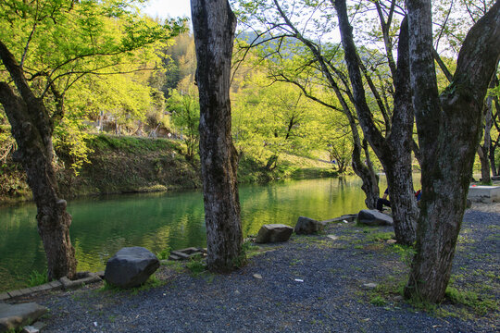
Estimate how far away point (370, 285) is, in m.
4.559
